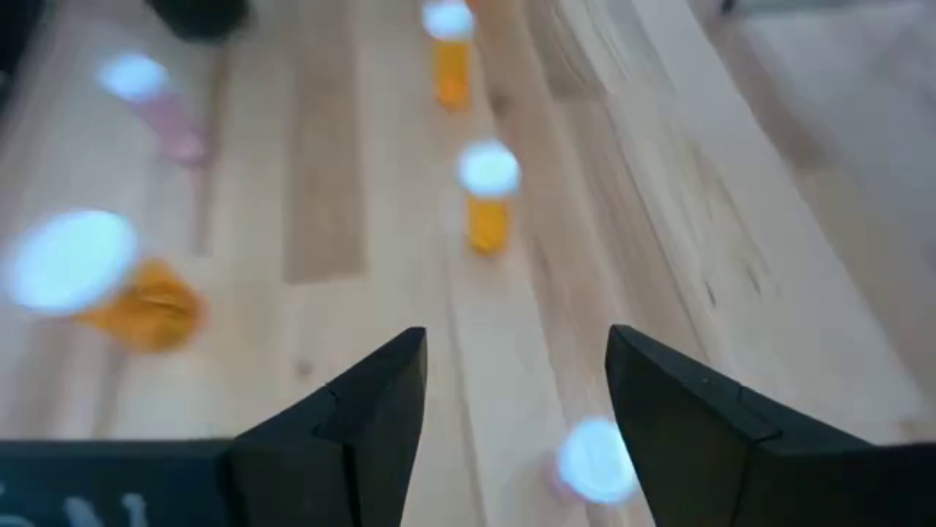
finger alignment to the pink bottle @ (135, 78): Left: 0.191 meters, up: 0.062 meters.
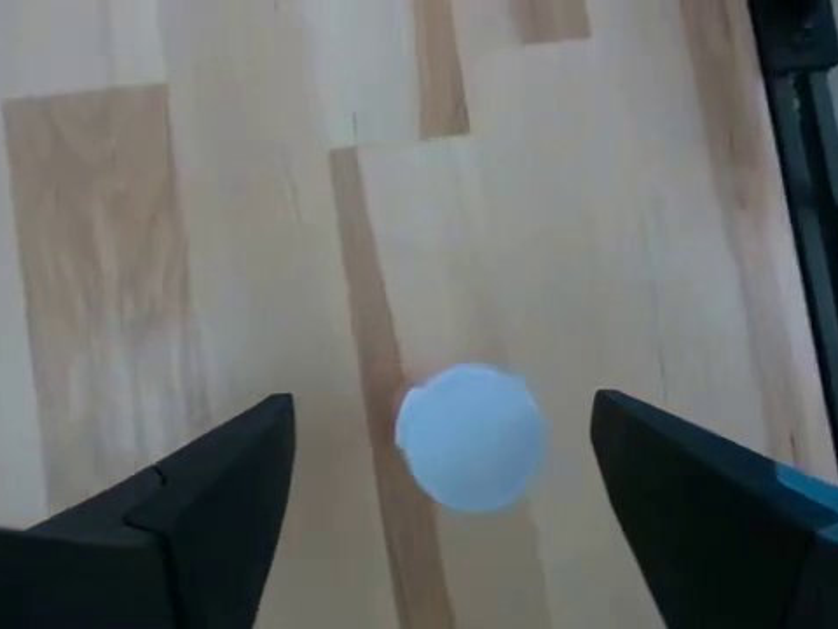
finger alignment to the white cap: Right: 0.004 meters, down: 0.000 meters.
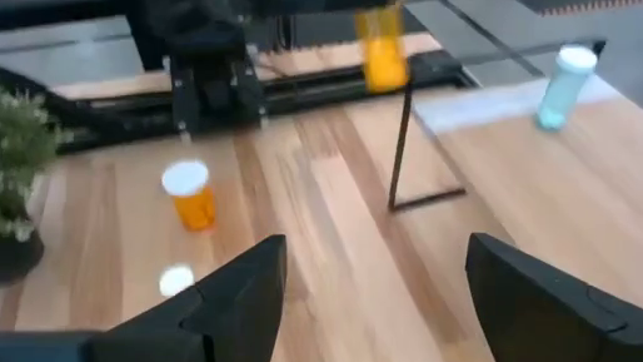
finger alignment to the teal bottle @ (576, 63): Right: 0.162 meters, up: 0.034 meters.
